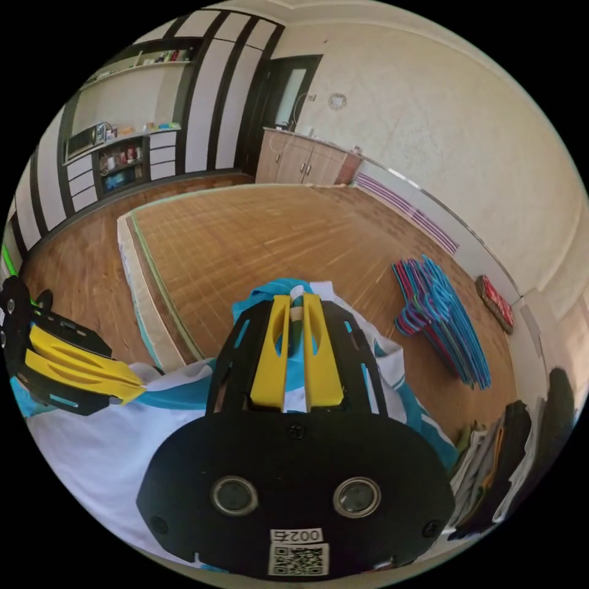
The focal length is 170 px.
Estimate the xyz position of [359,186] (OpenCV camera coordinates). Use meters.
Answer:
(0.766, -1.347, 1.762)

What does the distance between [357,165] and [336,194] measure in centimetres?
91.7

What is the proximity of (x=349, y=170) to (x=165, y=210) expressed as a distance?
191.0 cm

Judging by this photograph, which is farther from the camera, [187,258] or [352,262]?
[352,262]

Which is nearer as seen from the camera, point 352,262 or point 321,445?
point 321,445

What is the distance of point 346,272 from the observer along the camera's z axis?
54.8 cm

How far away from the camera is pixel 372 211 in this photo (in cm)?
123.0

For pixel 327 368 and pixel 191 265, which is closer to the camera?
pixel 327 368

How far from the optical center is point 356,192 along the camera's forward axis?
5.144 feet

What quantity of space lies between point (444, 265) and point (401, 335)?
120.9cm

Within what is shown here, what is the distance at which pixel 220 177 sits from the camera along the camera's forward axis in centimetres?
246.2

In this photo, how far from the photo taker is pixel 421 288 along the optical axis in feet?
1.62

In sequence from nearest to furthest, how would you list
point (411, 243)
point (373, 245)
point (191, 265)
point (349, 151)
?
point (191, 265), point (373, 245), point (411, 243), point (349, 151)

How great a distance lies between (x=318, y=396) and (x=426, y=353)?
57.3cm

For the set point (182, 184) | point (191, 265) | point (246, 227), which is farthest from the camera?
point (182, 184)

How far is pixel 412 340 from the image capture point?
1.484 ft

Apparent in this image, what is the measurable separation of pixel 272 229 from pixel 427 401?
73.4 centimetres

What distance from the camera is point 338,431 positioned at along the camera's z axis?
4.4 centimetres

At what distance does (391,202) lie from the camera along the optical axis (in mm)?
1634

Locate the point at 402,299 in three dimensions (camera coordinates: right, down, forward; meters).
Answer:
(0.392, 0.006, 0.562)

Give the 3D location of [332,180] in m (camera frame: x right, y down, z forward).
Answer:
(0.389, -1.245, 1.566)

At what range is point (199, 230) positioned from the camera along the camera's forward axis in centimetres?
47.3

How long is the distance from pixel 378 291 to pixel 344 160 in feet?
5.38
